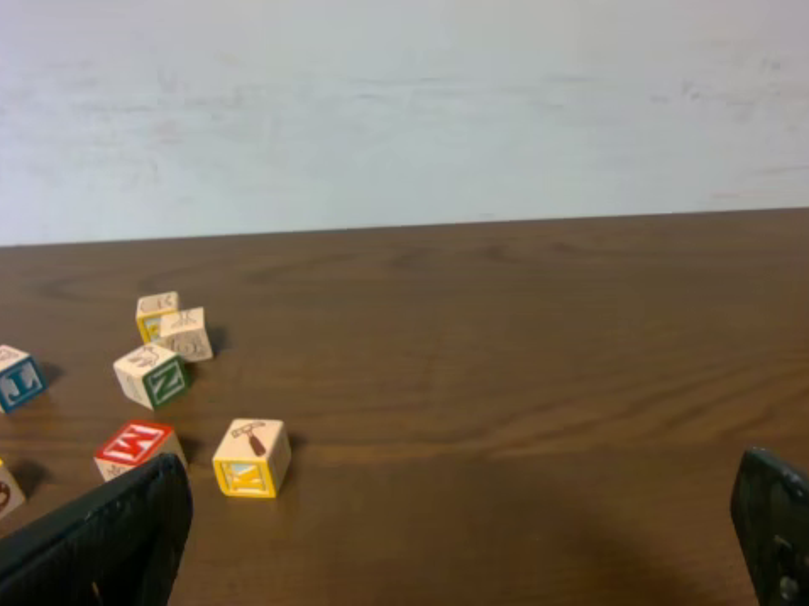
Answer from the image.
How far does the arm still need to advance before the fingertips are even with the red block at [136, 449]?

15.9 centimetres

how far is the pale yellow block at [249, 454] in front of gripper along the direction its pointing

15.6 centimetres

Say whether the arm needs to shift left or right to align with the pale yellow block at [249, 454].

left

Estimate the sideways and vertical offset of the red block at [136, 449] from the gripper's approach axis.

left: 16.9 centimetres and down: 12.3 centimetres

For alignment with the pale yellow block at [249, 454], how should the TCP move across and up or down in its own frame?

left: 10.7 centimetres and down: 12.4 centimetres

